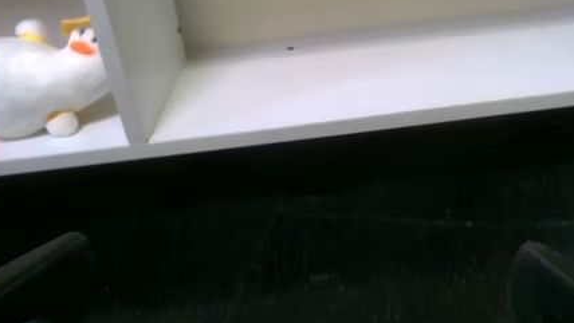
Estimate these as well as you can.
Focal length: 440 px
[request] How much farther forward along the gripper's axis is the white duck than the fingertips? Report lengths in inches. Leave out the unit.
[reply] 8.2
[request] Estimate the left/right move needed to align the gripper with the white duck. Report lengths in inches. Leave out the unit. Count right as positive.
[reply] -8.0
